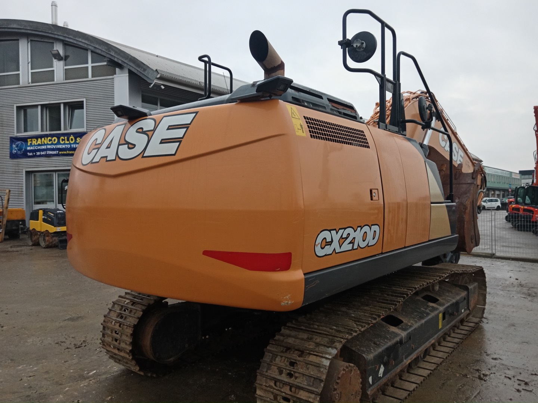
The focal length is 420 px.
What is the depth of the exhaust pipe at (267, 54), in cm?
275.5
